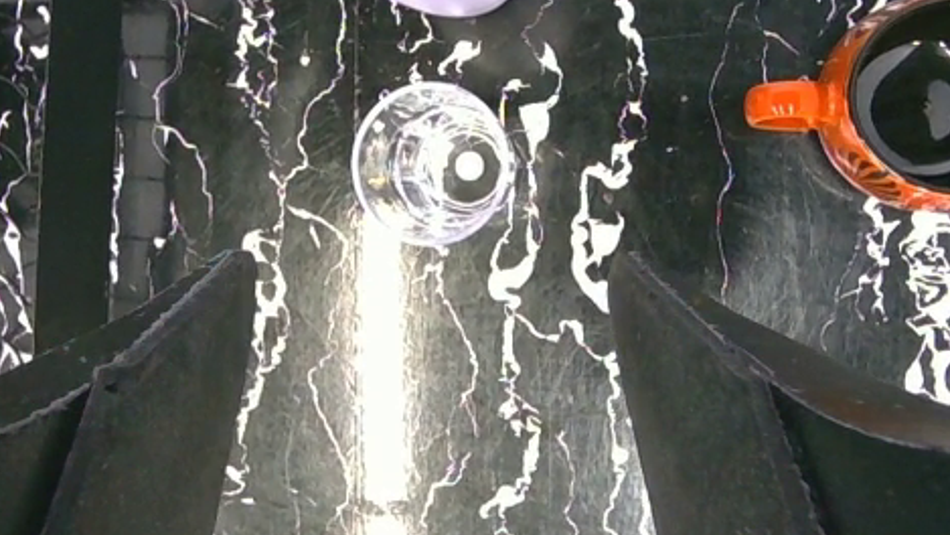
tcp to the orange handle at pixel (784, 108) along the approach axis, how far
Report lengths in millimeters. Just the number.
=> 121
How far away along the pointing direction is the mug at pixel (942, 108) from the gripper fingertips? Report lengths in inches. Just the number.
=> 5.5
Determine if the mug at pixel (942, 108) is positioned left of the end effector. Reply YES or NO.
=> NO
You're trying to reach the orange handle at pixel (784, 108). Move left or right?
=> right
